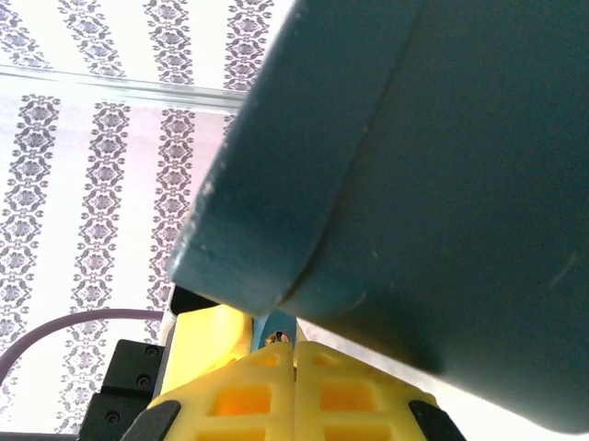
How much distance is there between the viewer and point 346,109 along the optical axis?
0.07 m

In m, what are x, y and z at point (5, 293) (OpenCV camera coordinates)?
(-0.523, 0.125, 0.646)

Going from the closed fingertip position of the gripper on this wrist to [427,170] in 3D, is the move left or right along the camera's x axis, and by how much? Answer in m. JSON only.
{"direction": "right", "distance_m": 0.025}

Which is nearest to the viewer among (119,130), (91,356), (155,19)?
(155,19)

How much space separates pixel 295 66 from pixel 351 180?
0.02 meters

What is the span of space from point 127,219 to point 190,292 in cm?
58.9

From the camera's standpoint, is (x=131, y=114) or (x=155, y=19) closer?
(x=155, y=19)

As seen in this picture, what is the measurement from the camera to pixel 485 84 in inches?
2.66

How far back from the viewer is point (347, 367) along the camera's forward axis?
2.97 inches

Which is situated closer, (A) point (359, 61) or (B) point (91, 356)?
(A) point (359, 61)

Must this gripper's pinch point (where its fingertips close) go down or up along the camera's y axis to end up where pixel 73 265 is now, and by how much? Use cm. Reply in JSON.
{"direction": "down", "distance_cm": 4.4}

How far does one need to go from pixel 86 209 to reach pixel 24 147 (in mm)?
174

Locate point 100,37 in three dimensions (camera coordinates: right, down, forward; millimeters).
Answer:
(-344, -333, 636)

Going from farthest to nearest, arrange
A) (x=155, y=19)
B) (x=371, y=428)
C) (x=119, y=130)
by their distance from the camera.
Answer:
1. (x=119, y=130)
2. (x=155, y=19)
3. (x=371, y=428)

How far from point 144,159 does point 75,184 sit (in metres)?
0.14

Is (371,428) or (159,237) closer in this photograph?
(371,428)

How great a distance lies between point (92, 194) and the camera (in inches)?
28.22

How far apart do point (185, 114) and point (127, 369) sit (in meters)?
0.72

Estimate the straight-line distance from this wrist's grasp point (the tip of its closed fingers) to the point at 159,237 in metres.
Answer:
0.69

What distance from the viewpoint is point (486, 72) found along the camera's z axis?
0.07 m

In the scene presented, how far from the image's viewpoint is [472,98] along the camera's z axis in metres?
0.07

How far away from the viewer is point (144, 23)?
607 millimetres

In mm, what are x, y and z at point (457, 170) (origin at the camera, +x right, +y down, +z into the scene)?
(32, -10, 70)

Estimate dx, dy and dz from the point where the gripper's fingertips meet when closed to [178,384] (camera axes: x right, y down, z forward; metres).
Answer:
(-0.037, 0.014, 0.018)

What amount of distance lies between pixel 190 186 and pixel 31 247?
31.4cm

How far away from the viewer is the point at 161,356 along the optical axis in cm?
17.5

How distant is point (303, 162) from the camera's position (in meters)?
0.07
